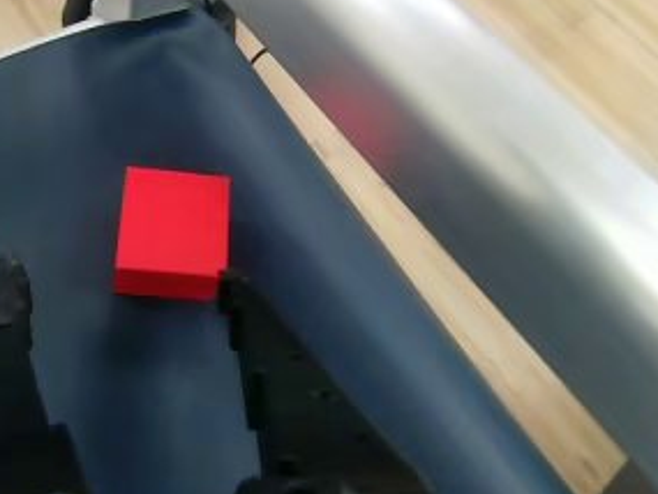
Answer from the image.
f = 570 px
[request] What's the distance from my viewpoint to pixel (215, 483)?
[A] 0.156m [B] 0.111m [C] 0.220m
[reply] [A] 0.156m
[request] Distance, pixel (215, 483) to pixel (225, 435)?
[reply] 0.012m
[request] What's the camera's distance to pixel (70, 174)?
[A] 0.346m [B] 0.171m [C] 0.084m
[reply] [B] 0.171m
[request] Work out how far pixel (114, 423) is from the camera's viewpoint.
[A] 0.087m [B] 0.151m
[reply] [B] 0.151m
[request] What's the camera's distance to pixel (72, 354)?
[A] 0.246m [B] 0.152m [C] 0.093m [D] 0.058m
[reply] [B] 0.152m
